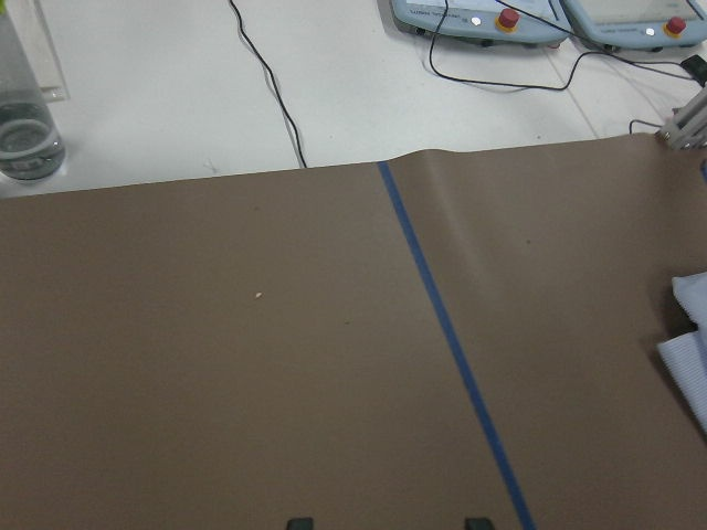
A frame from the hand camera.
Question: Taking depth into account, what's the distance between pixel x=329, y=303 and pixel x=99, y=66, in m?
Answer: 0.443m

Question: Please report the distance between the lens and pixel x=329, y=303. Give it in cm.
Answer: 43.3cm

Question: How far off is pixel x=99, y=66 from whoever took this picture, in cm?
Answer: 62.5cm

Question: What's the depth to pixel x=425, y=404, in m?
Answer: 0.408m

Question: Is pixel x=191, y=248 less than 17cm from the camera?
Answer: No

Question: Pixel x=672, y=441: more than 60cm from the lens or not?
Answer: No

